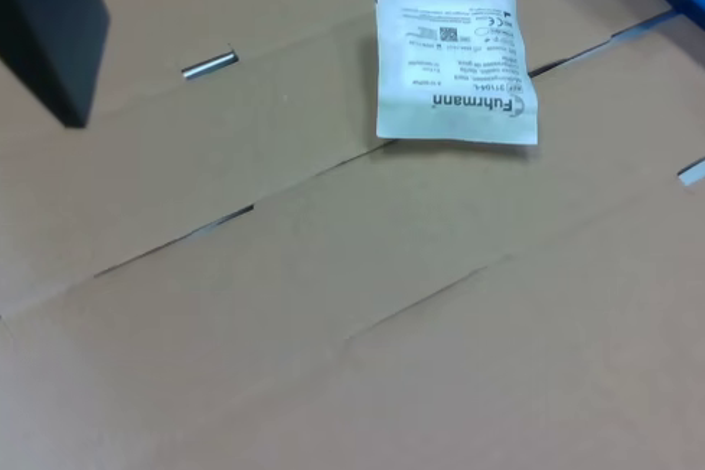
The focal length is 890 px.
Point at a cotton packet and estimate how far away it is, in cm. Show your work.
Location: (453, 65)
Opposite edges: (378, 66), (526, 66)
Span in pixels = 526 − 378 = 148 px
True span ≈ 6.9 cm
Depth = focal length × true span / span in pixels = 890 × 6.9 / 148 = 41.5 cm
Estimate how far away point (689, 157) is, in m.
0.413
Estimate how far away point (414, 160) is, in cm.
39.8
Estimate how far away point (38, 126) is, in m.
0.393
